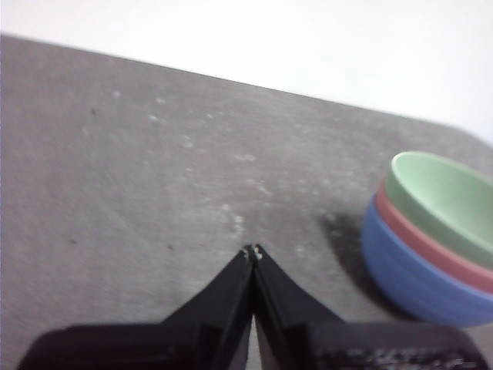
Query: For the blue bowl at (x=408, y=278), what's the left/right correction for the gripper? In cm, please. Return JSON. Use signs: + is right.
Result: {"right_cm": 12.0}
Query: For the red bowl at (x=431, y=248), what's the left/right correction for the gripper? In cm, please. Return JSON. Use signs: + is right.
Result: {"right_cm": 12.8}
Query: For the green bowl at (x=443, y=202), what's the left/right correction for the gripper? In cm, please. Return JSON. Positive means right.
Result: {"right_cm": 19.8}
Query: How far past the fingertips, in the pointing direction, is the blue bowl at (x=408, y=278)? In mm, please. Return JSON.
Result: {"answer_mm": 114}
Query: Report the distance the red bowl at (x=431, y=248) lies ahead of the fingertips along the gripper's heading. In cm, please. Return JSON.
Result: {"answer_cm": 10.5}
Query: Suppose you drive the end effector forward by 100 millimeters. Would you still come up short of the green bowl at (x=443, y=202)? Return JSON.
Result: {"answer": true}
